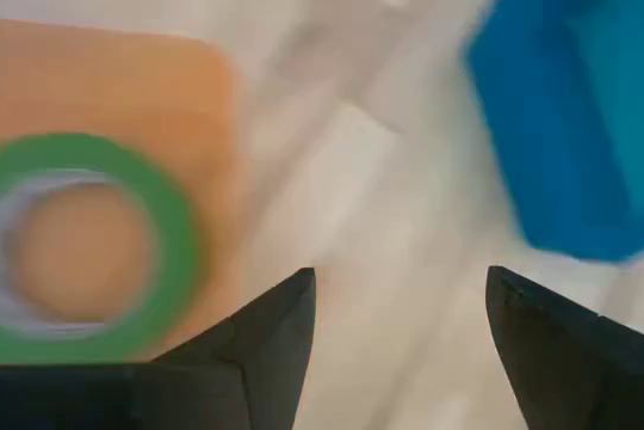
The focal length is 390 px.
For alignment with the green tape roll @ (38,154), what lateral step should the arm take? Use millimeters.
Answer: left 173
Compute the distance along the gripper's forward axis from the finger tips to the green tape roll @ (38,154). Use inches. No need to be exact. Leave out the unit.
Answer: 4
